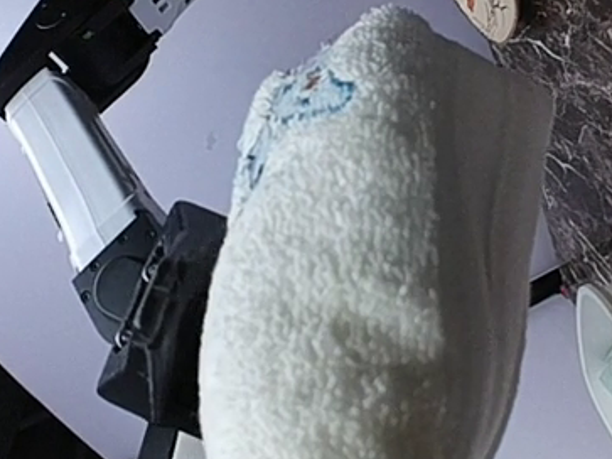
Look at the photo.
> please estimate depth for pixel (459, 181)
Answer in a sentence.
That's 92 mm.
> please estimate depth for pixel (430, 370)
Answer in a sentence.
That's 73 mm.
> please estimate depth for pixel (150, 456)
Answer in a sentence.
That's 265 mm.
> please estimate depth for pixel (262, 437)
Answer in a sentence.
That's 70 mm.
> please estimate depth for pixel (42, 113)
Answer in a sentence.
That's 368 mm.
> please estimate depth for pixel (213, 181)
Answer in a sentence.
That's 840 mm.
> What distance is pixel (152, 95) from the camera at? Answer in a sentence.
I'd estimate 779 mm.
> How far are pixel (459, 181) and pixel (262, 437) from each other? Tell me briefly.
Approximately 51 mm.
